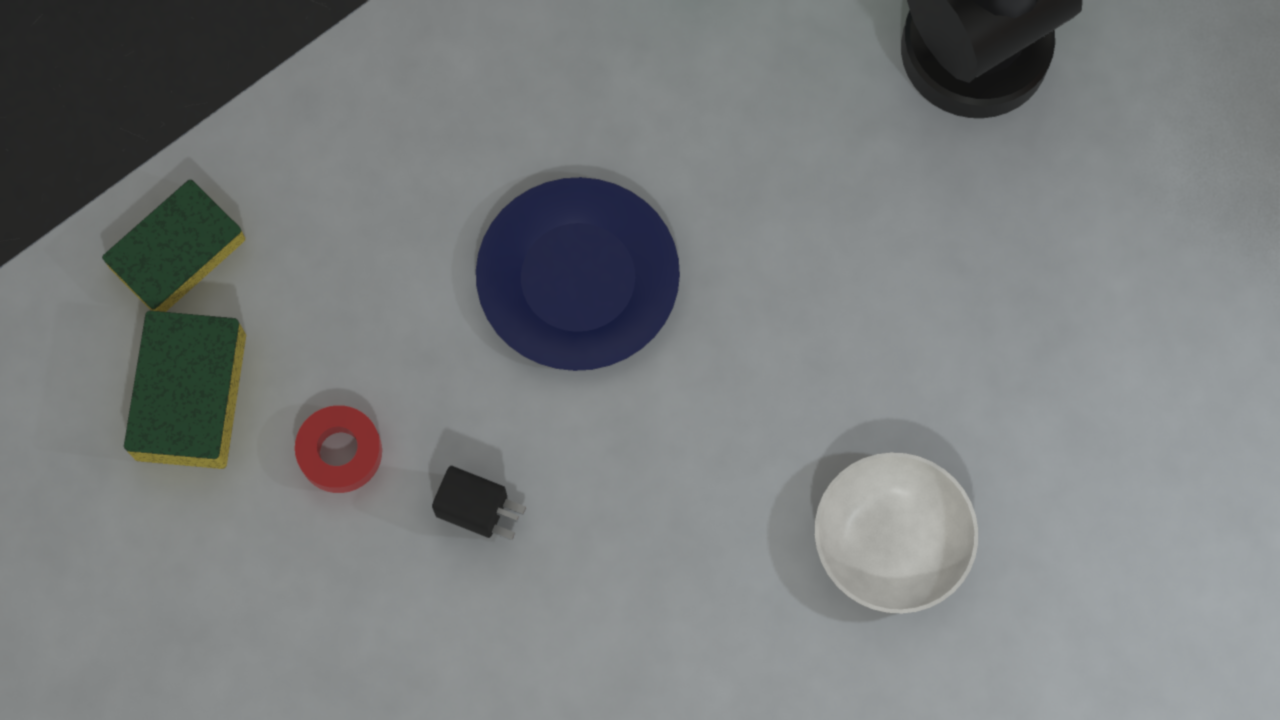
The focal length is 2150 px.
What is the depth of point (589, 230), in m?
1.75
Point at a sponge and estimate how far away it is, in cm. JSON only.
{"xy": [174, 247], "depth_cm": 172.2}
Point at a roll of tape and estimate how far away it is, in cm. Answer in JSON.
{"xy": [324, 429], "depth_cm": 168.8}
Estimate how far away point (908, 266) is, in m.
1.75
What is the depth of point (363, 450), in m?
1.68
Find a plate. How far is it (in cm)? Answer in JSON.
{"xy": [577, 274], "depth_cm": 174.1}
